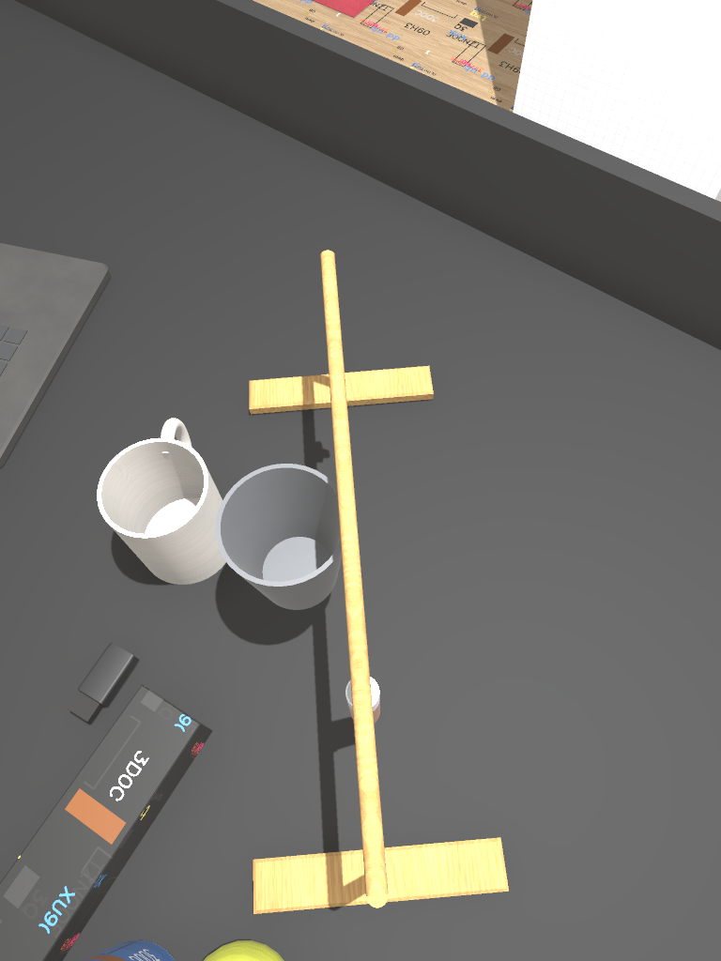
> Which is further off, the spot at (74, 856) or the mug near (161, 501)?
I'd go with the mug near (161, 501).
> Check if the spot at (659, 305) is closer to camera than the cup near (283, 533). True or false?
False
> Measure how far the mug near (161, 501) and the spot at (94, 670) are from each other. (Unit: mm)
I get 138 millimetres.
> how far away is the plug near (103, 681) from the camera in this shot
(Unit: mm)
About 497 millimetres from the camera.
